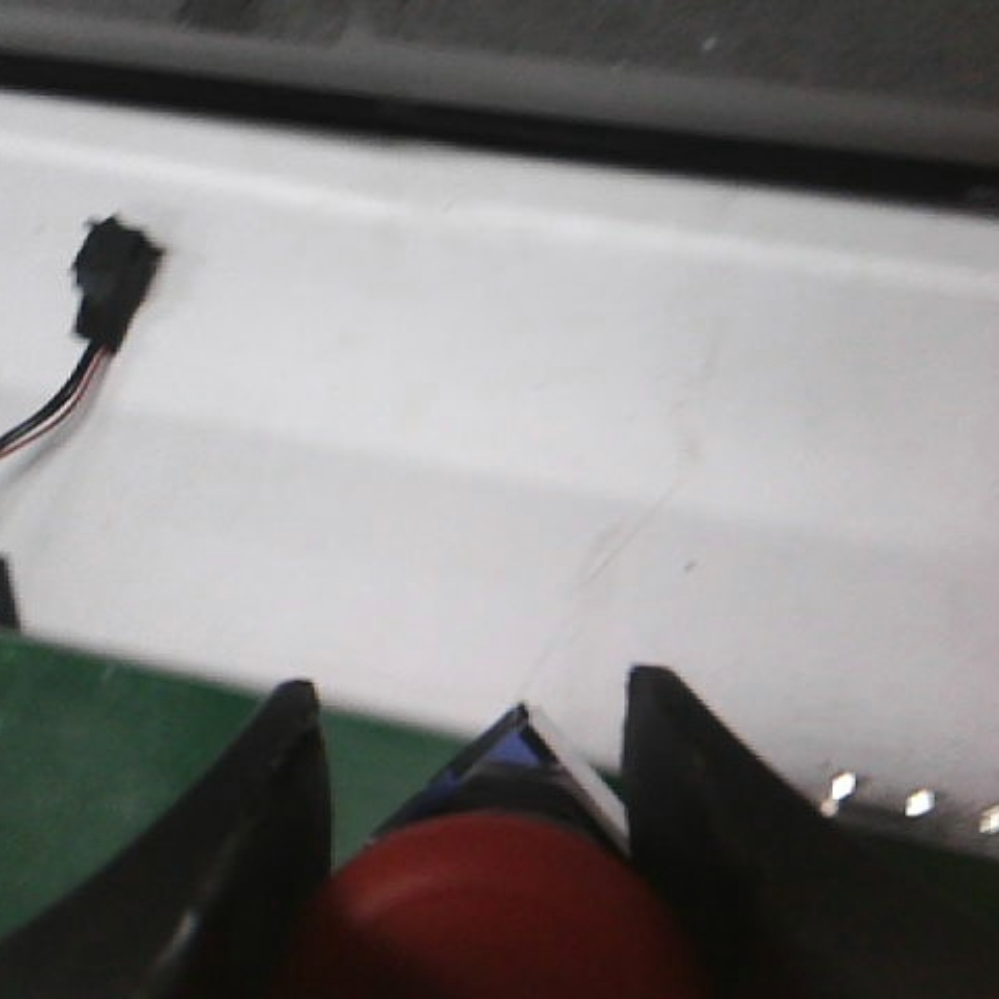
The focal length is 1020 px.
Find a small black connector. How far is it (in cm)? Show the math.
Position in the image: (119, 259)
Endpoints: (83, 337), (130, 230)
Span in the image = √((130 − 83)² + (337 − 230)²) = 117 px
Physical span ≈ 3.7 cm
Distance = focal length × physical span ÷ span in the image = 1020 × 3.7 ÷ 117 = 32.3 cm
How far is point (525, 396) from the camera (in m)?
0.303
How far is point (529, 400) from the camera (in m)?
0.302
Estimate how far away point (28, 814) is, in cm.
22.0
